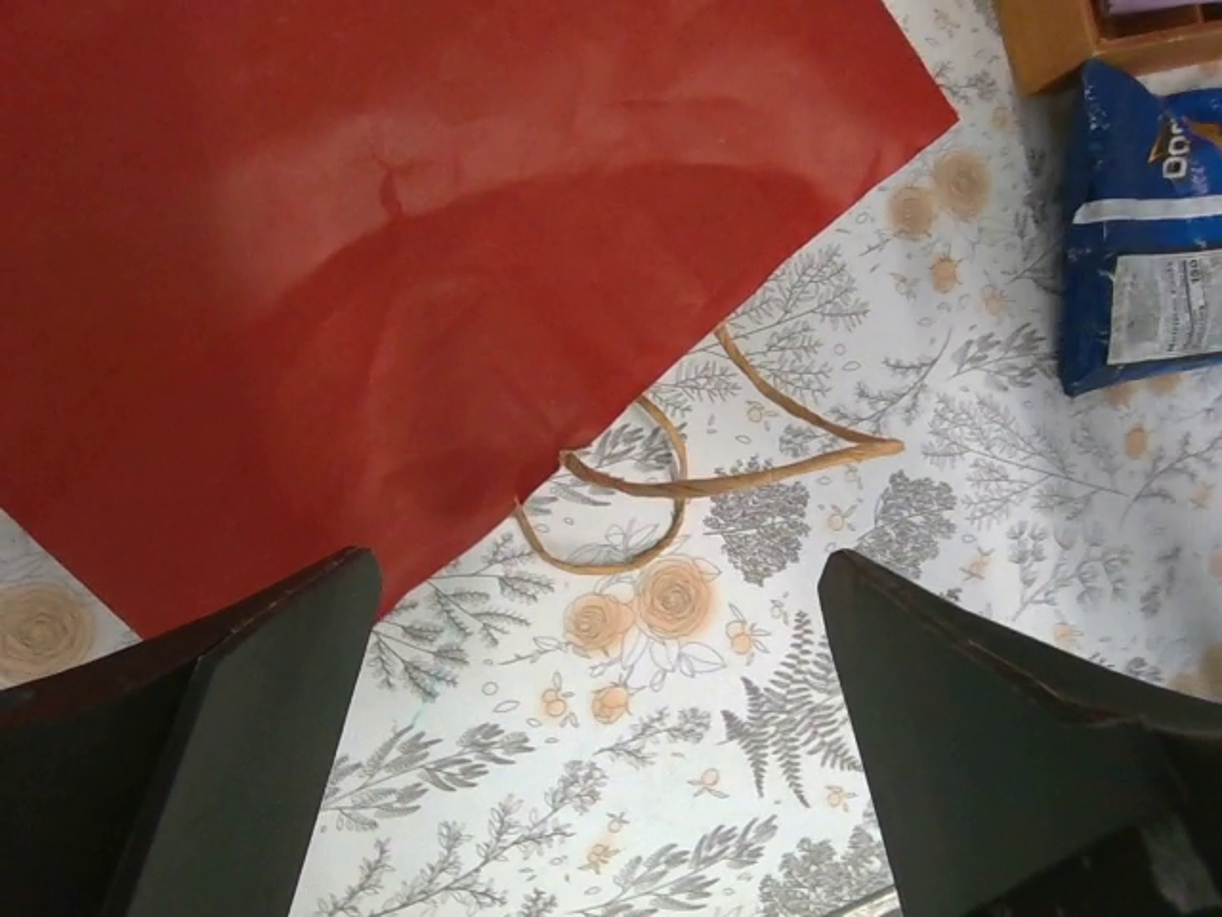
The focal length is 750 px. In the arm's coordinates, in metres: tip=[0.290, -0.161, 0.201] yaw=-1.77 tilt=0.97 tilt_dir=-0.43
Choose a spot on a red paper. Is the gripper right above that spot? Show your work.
Red paper: at (346, 258)
Spot straight below the gripper: (464, 533)
Gap right in the image ~ -0.051 m
Gap up in the image ~ 0.079 m
Image right, in the arm's axes = (cos(yaw), sin(yaw)) = (cos(-1.77), sin(-1.77)) = (-0.198, -0.980)
Image up, in the arm's axes = (-sin(yaw), cos(yaw)) = (0.980, -0.198)
Move = gap right * image right + gap up * image up = -0.051 * (-0.198, -0.980) + 0.079 * (0.980, -0.198) = (0.088, 0.034) m
Target = tip + move = (0.290, -0.161) + (0.088, 0.034) = (0.378, -0.127) m
Distance to move = sqrt(0.088**2 + 0.034**2) = 0.094 m
Lined up (within 0.02 m)? 0.094 >= 0.02, so no
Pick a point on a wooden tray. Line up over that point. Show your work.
Wooden tray: at (1054, 37)
Spot straight below the gripper: (464, 533)
Gap right in the image ~ 0.312 m
Gap up in the image ~ 0.273 m
Image right, in the arm's axes = (cos(yaw), sin(yaw)) = (cos(-1.77), sin(-1.77)) = (-0.198, -0.980)
Image up, in the arm's axes = (-sin(yaw), cos(yaw)) = (0.980, -0.198)
Move = gap right * image right + gap up * image up = 0.312 * (-0.198, -0.980) + 0.273 * (0.980, -0.198) = (0.206, -0.360) m
Target = tip + move = (0.290, -0.161) + (0.206, -0.360) = (0.496, -0.521) m
Distance to move = sqrt(0.206**2 + (-0.360)**2) = 0.415 m
Lined up before moving (within 0.02 m)? 0.415 >= 0.02, so no
